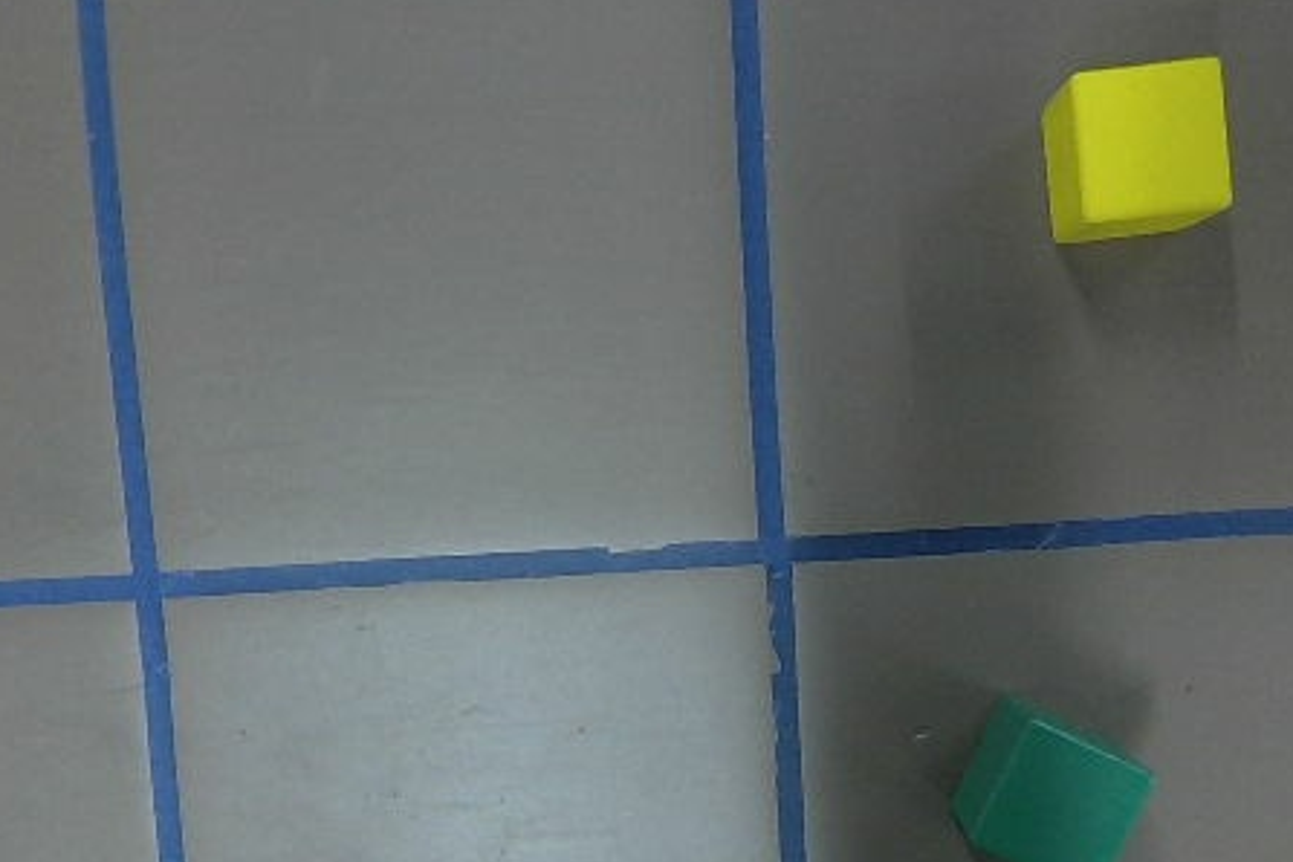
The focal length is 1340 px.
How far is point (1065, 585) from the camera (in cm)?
50.6
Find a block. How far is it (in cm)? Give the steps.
Location: (1135, 134)
Endpoints: (1045, 158), (1227, 142)
Apparent size = sqrt((1227 - 1045)^2 + (158 - 142)^2) = 183 px
Actual size: about 6.1 cm
Depth = focal length * actual size / apparent size = 1340 * 6.1 / 183 = 44.7 cm
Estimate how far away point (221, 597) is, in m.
0.511
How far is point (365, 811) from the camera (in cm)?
51.7
